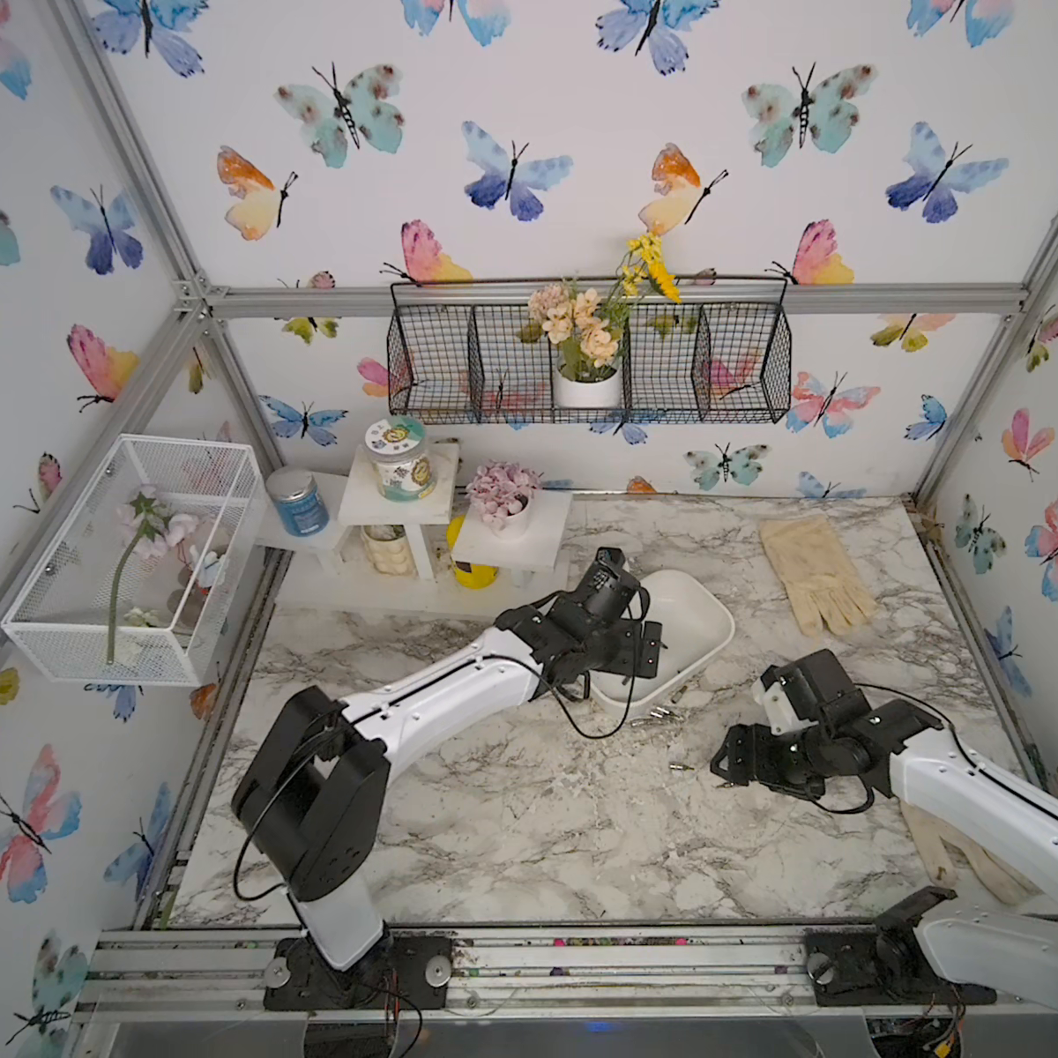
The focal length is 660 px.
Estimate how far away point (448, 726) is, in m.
0.532
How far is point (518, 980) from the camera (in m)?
0.752
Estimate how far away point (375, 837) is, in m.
0.488
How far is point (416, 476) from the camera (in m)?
0.881
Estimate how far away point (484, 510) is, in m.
0.891
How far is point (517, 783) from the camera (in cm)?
89.7
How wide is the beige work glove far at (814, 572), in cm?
14.0
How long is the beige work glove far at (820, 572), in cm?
22.9
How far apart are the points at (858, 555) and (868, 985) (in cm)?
65.3
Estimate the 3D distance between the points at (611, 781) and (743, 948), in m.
0.246
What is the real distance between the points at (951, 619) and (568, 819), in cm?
68.9
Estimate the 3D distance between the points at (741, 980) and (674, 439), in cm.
81.9
